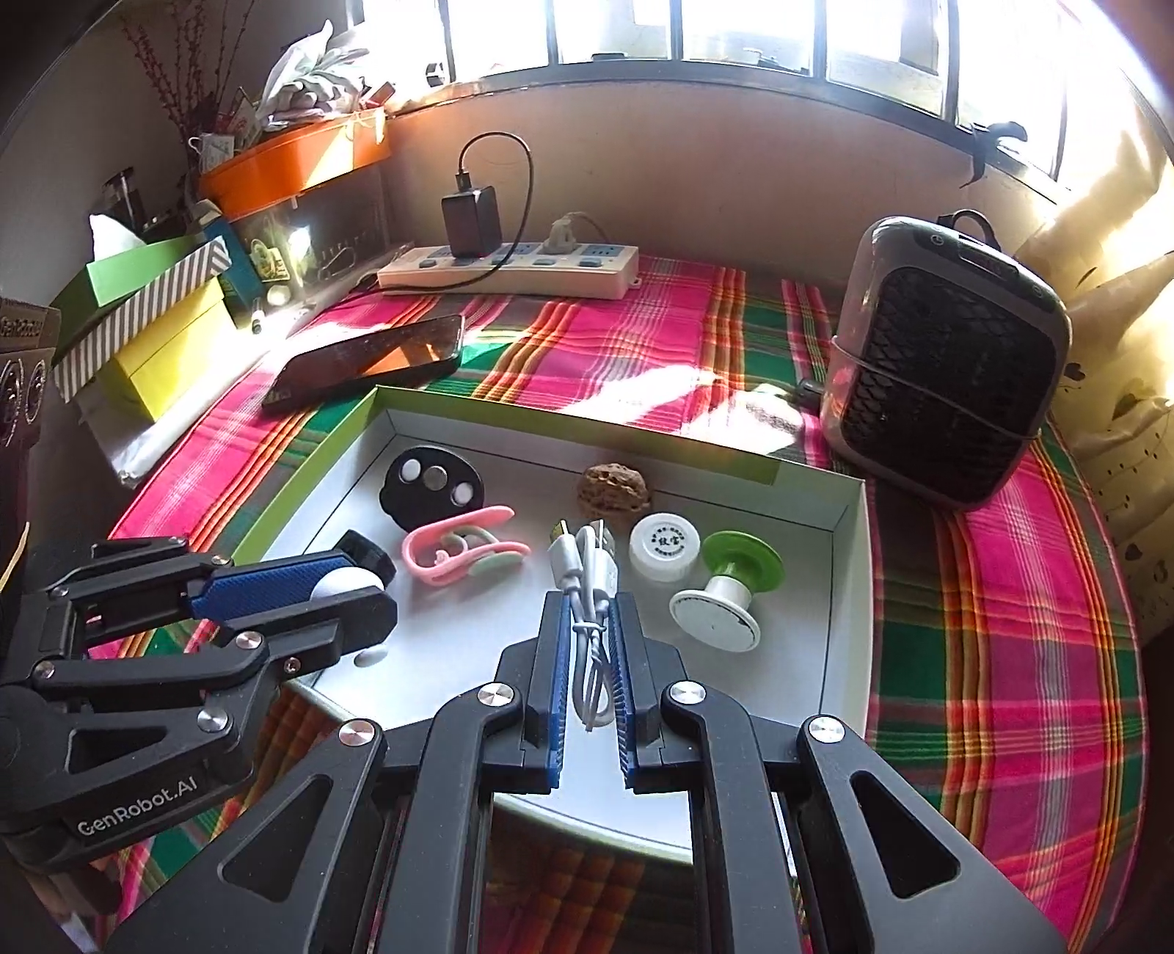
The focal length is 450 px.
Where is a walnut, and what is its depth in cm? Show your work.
Location: (613, 492)
Edges: (578, 486), (651, 500)
Span in the image = √((651 − 578)² + (500 − 486)²) = 74 px
True span ≈ 3.0 cm
Distance = focal length × true span ÷ span in the image = 450 × 3.0 ÷ 74 = 18.2 cm
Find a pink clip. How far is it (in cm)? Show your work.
Location: (450, 534)
Edges: (455, 516), (472, 574)
Span in the image = √((472 − 455)² + (574 − 516)²) = 60 px
True span ≈ 2.4 cm
Distance = focal length × true span ÷ span in the image = 450 × 2.4 ÷ 60 = 18.0 cm
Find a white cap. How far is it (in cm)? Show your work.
Location: (662, 544)
Edges: (629, 547), (699, 547)
Span in the image = 699 − 629 = 70 px
True span ≈ 2.7 cm
Distance = focal length × true span ÷ span in the image = 450 × 2.7 ÷ 70 = 17.4 cm
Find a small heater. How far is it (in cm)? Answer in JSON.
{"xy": [952, 343], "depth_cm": 13.6}
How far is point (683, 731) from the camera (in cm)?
7.4
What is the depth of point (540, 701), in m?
0.08
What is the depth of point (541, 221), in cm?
46.6
